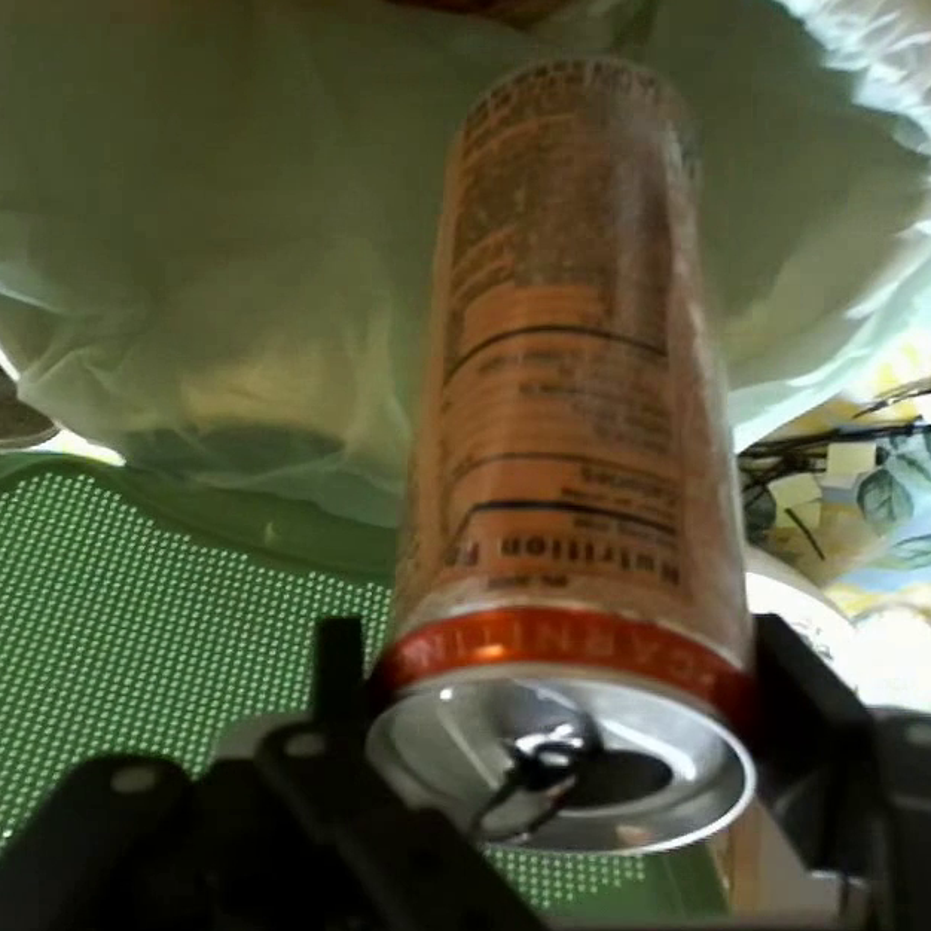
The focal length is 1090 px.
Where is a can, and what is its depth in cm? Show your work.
Location: (570, 388)
Edges: (412, 456), (732, 456)
Size in the image = 732 - 412 = 320 px
Real size ≈ 4.7 cm
Depth = focal length * real size / size in the image = 1090 * 4.7 / 320 = 16.0 cm
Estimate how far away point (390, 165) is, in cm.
35.3
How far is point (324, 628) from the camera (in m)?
0.157
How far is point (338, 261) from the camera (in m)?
0.331
